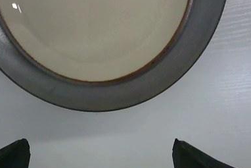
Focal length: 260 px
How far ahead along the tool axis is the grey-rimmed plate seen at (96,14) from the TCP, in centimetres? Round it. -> 14 cm
